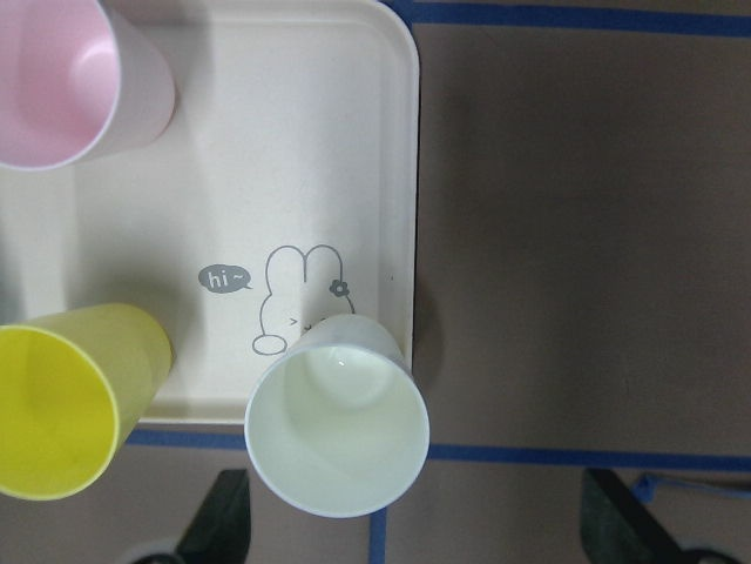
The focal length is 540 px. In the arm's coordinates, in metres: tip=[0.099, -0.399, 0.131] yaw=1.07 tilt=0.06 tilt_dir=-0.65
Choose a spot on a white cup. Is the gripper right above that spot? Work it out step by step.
White cup: pixel (337, 428)
Where the gripper would land: (410, 390)
Gap right in the image ≈ -0.038 m
Gap up in the image ≈ -0.041 m
Image right, in the arm's axes = (cos(yaw), sin(yaw)) = (cos(1.07), sin(1.07)) = (0.480, 0.877)
Image up, in the arm's axes = (-sin(yaw), cos(yaw)) = (-0.877, 0.480)
Move = gap right × image right + gap up × image up = -0.038 × (0.480, 0.877) + (-0.041) × (-0.877, 0.480) = (0.018, -0.053) m
New position = tip + move = (0.099, -0.399) + (0.018, -0.053) = (0.117, -0.452) m
Length of the move = √(0.018² + (-0.053)²) = 0.056 m
Lined up (within 0.02 m)? 0.056 ≥ 0.02, so no
